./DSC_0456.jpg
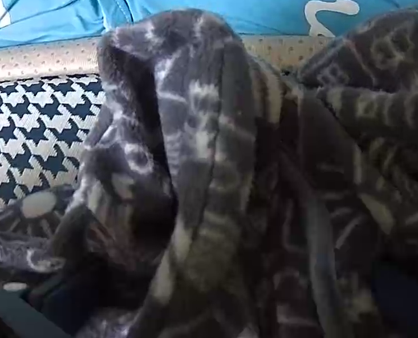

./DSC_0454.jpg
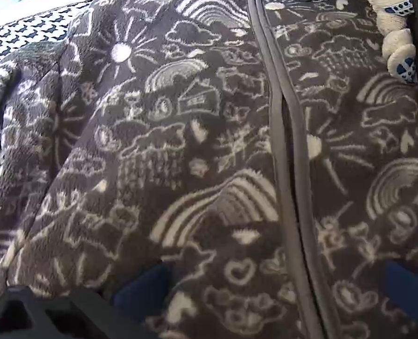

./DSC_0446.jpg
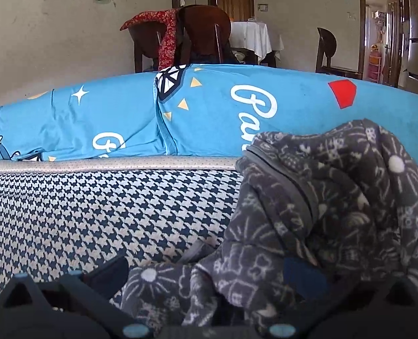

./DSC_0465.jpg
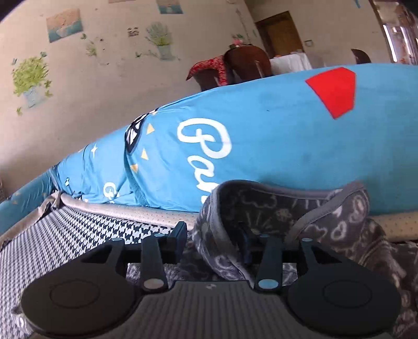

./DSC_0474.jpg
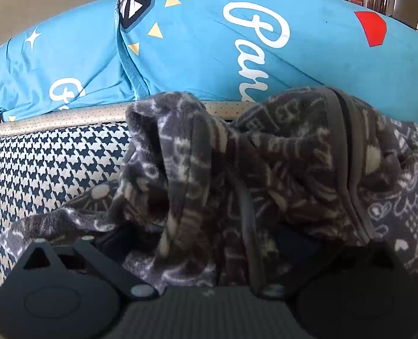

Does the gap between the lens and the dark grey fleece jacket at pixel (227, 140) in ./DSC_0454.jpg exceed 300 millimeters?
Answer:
no
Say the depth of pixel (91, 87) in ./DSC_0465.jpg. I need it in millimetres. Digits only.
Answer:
1179
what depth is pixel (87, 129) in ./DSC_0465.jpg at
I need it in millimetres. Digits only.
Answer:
1194
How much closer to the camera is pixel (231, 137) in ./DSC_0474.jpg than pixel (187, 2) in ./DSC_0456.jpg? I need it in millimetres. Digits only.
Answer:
154
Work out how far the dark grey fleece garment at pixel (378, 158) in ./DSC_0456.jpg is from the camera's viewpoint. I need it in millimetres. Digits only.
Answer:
106
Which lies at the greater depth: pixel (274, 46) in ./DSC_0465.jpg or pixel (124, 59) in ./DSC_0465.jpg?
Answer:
pixel (274, 46) in ./DSC_0465.jpg
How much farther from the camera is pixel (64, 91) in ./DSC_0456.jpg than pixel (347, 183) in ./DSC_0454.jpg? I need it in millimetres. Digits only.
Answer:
110
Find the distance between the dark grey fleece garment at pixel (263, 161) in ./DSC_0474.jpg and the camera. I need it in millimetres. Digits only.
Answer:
111
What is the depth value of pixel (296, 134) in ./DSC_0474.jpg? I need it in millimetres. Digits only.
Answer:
110
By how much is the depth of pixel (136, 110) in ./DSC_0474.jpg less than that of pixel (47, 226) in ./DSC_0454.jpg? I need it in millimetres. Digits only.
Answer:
30
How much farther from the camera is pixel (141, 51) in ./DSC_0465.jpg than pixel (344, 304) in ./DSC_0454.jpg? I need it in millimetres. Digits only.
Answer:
1272
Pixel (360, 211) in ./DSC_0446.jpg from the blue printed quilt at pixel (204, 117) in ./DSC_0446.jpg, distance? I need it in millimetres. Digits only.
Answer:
324
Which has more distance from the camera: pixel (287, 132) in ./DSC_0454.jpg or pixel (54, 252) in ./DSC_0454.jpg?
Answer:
pixel (287, 132) in ./DSC_0454.jpg
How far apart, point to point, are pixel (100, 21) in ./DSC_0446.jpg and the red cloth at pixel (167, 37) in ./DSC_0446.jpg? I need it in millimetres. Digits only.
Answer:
567
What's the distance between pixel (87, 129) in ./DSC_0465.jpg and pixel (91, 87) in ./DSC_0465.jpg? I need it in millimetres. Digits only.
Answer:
342
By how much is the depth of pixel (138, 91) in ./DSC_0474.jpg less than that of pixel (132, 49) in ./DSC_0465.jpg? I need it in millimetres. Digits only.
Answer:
1067
